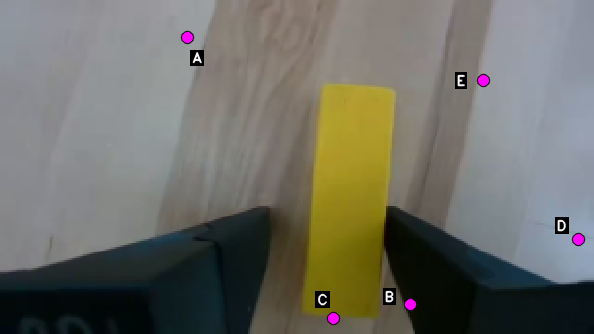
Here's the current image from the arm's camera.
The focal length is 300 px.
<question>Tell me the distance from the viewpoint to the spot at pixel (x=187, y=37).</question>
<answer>~11.2 cm.</answer>
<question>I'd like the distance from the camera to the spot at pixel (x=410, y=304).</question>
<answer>~8.5 cm.</answer>
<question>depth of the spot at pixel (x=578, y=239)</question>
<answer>~10.7 cm.</answer>
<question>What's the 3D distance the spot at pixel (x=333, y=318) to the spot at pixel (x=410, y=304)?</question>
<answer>~3.4 cm.</answer>
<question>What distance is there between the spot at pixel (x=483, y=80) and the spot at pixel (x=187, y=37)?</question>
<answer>~11.1 cm.</answer>
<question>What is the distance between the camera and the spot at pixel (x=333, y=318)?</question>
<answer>~10.8 cm.</answer>
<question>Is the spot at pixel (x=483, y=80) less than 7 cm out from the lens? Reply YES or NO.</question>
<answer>NO.</answer>
